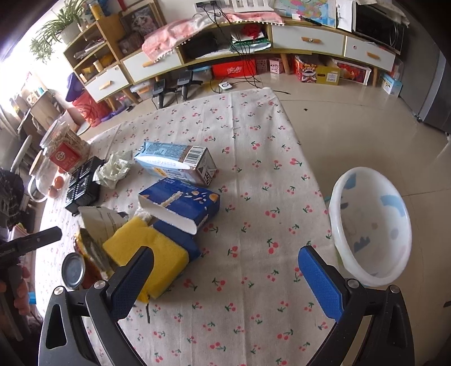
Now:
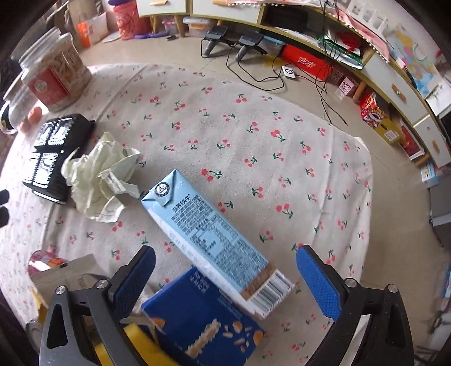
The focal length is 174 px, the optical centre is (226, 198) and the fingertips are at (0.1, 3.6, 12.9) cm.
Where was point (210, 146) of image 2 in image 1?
[165, 137]
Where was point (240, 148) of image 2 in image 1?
[179, 130]
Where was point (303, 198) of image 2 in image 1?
[218, 129]
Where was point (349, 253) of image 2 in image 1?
[275, 139]
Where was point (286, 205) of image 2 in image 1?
[209, 136]
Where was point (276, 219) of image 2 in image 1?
[206, 144]
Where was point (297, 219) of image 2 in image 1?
[220, 139]
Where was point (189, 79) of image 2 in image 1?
[146, 118]
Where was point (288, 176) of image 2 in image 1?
[206, 126]
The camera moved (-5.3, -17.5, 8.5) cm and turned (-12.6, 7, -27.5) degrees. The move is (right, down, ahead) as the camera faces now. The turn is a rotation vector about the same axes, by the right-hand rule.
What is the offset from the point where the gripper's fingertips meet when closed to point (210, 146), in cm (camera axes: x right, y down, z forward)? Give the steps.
Match in image 1: (165, 137)
Lens distortion: too large to triangulate
Depth by eye ~ 17.2 cm
Right of the camera ~ -1.6 cm
Down from the camera ~ -5.3 cm
From the fingertips = (right, down, depth) - fingertips = (-1.6, -5.3, 17.2) - (0.1, 3.6, 12.9) = (-1.7, -8.9, 4.3) cm
Would the fingertips close on that exact spot? no
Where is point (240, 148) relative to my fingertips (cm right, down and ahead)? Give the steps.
Match in image 1: (179, 130)
Lens distortion: too large to triangulate
Depth by eye ~ 17.4 cm
Right of the camera ~ 1.4 cm
Down from the camera ~ -5.2 cm
From the fingertips = (right, down, depth) - fingertips = (1.4, -5.2, 17.4) - (0.1, 3.6, 12.9) = (1.3, -8.8, 4.5) cm
Would the fingertips close on that exact spot? no
